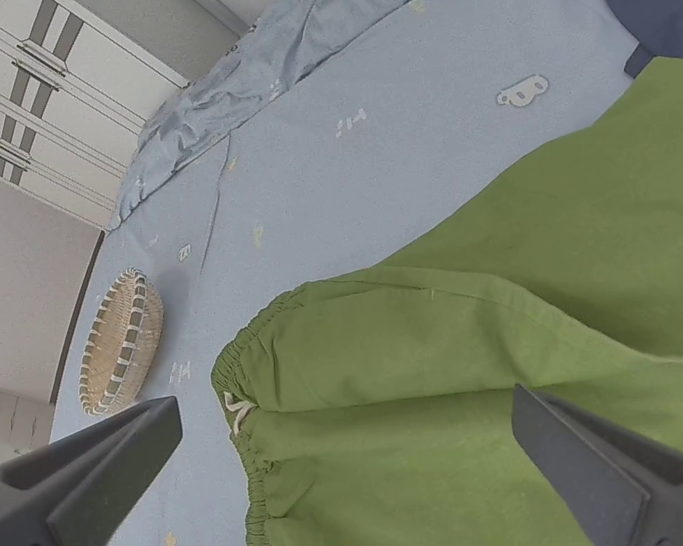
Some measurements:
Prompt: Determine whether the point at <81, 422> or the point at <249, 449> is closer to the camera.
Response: the point at <249, 449>

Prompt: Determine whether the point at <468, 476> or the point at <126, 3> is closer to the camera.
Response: the point at <468, 476>

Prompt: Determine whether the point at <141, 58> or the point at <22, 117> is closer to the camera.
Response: the point at <141, 58>

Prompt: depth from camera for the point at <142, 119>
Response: around 137.0 centimeters

